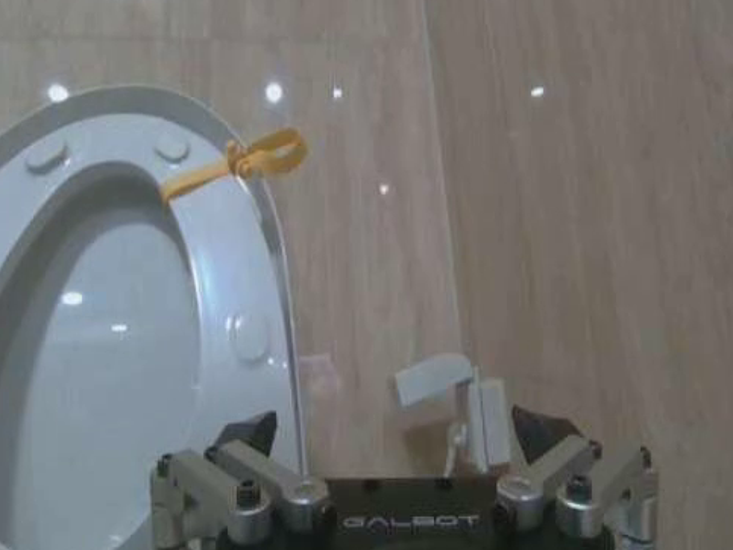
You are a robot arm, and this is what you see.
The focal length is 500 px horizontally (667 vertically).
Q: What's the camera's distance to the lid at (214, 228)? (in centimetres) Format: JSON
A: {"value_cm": 50}
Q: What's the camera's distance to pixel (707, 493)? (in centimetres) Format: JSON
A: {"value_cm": 27}
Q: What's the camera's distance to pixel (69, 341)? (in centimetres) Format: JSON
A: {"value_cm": 51}
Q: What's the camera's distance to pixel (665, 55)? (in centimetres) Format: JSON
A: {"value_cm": 30}
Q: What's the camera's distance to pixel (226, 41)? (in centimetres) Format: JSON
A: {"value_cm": 79}
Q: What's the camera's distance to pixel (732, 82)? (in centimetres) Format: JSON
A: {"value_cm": 25}
